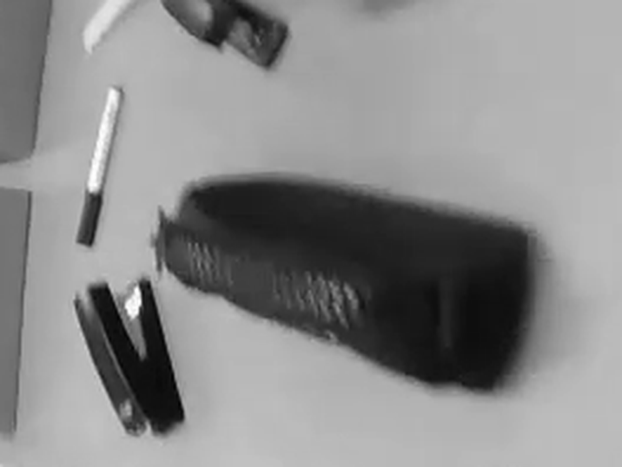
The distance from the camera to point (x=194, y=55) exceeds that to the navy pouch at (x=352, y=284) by 10.3 in.
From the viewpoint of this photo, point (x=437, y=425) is 16.6 in away.
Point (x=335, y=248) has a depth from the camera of 15.8 in.
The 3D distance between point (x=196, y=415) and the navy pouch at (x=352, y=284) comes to 9.7 in.
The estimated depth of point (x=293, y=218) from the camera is 17.6 in.
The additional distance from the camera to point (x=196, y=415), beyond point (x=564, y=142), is 6.9 in.
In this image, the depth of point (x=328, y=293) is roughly 14.5 in.
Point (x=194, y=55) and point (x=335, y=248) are 11.0 in apart.
